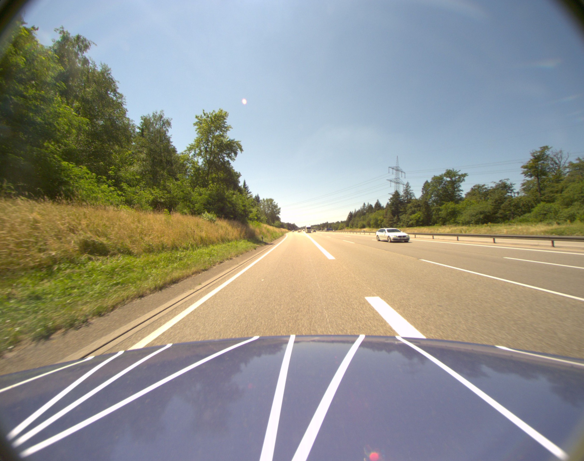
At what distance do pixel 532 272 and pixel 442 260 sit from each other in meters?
2.93

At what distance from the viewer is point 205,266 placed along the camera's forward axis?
862 cm

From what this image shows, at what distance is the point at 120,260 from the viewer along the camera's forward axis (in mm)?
6478

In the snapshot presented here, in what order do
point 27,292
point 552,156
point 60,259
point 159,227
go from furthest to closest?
point 552,156
point 159,227
point 60,259
point 27,292

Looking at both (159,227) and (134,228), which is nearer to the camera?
(134,228)

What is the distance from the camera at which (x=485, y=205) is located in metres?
64.5

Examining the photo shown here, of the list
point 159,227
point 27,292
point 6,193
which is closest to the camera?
point 27,292

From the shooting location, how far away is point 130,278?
5826 mm

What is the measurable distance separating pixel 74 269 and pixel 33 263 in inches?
29.8

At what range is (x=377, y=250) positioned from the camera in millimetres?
15038

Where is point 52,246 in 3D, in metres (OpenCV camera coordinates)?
(-6.05, 0.34, 5.16)

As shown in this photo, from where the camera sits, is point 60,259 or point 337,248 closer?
point 60,259

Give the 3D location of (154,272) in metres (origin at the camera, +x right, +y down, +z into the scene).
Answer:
(-4.63, 1.33, 6.86)

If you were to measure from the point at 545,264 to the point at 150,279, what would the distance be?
14.2 meters

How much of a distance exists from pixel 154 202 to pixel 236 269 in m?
15.8

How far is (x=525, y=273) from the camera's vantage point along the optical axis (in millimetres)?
6843

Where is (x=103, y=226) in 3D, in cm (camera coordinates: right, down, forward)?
(-675, -22, 732)

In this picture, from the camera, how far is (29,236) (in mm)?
5095

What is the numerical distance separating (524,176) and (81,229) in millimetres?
97811

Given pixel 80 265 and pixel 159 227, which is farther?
pixel 159 227

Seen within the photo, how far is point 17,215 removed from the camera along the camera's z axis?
5.60 metres

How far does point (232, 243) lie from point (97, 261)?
9.99m

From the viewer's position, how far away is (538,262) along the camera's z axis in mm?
8653
